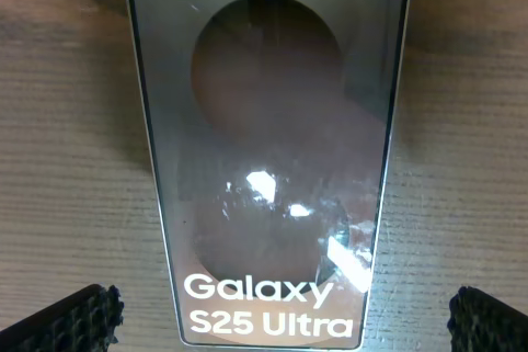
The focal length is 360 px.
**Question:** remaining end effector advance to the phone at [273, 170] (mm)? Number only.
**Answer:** 36

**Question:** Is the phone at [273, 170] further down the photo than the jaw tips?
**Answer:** No.

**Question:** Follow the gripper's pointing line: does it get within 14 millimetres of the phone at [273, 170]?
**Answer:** No.

